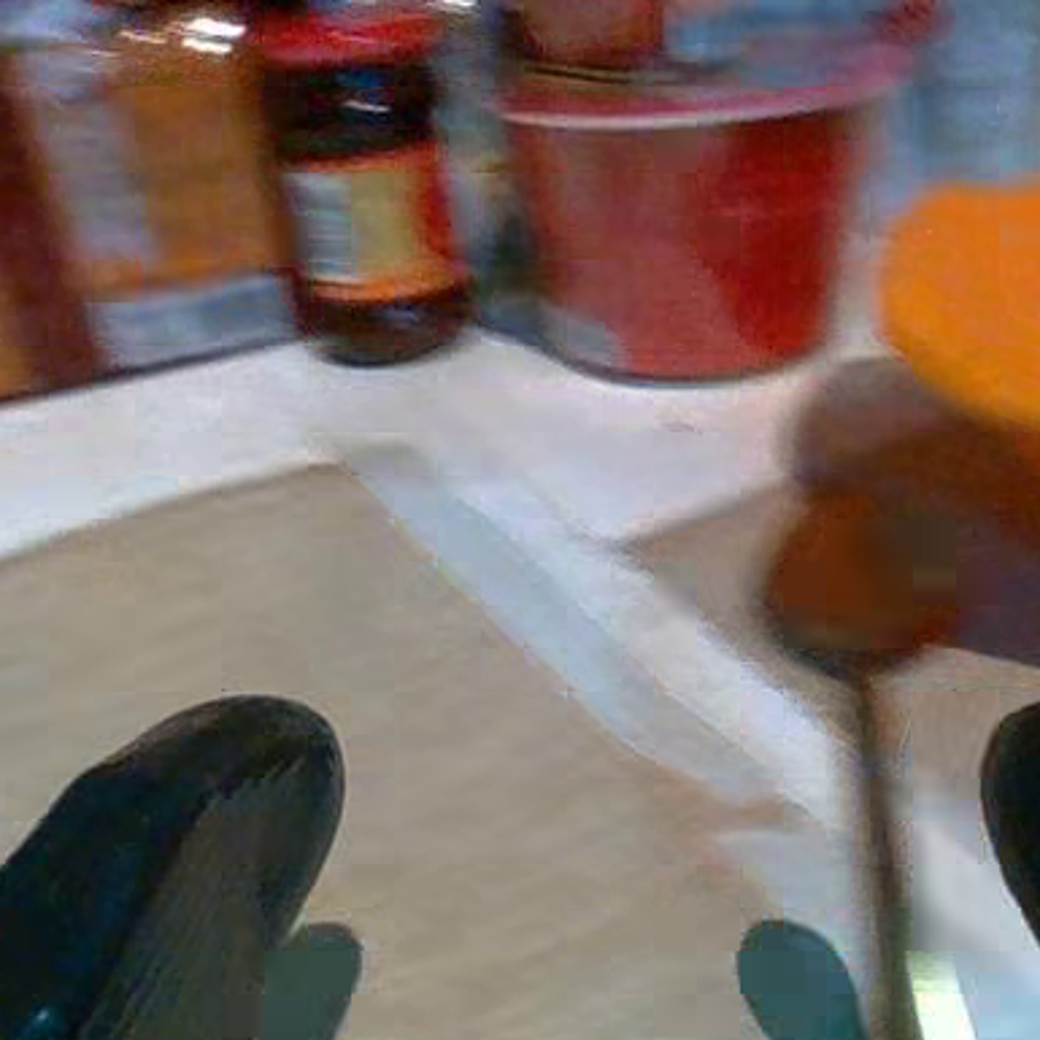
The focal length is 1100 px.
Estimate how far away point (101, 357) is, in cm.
41.1
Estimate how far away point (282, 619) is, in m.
0.266
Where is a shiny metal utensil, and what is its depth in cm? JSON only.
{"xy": [876, 622], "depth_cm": 23.8}
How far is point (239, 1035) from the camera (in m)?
0.081
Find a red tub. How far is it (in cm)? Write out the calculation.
Pixel: (684, 201)
Edge pixels: (703, 76), (746, 370)
Size in pixels = sqrt((746 - 703)^2 + (370 - 76)^2) = 297 px
Real size: about 9.0 cm
Distance from the camera = focal length * real size / size in pixels = 1100 * 9.0 / 297 = 33.3 cm
